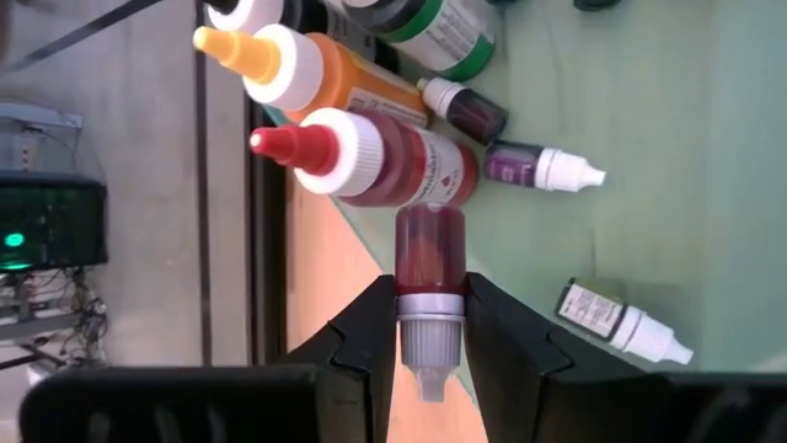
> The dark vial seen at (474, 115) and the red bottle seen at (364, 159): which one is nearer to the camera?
The red bottle, by the look of it.
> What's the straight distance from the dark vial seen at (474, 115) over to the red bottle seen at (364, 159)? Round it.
~3 in
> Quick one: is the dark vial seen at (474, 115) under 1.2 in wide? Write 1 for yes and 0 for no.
1
